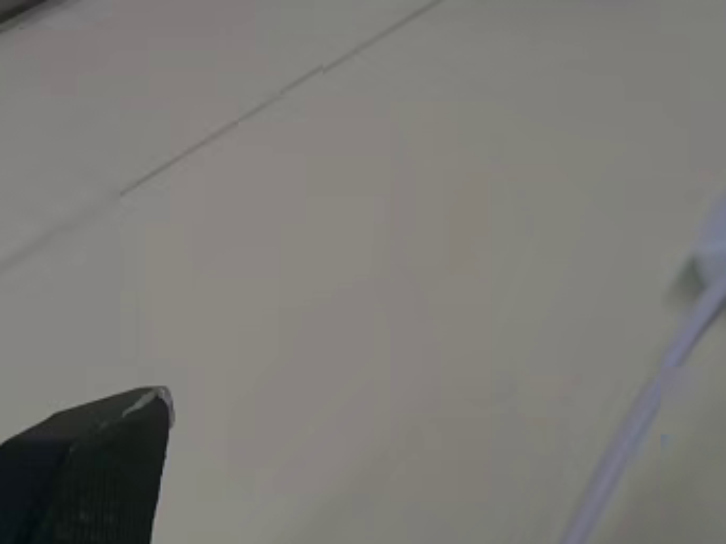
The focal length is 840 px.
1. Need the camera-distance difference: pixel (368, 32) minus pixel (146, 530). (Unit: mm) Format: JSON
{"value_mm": 261}
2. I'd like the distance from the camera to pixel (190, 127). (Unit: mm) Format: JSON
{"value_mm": 325}
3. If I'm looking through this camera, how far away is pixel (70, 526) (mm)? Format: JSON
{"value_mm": 71}
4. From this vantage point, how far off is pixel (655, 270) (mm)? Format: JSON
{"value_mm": 229}
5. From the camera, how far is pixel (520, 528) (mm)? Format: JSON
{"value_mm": 175}
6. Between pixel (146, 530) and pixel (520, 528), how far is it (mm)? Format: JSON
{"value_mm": 103}
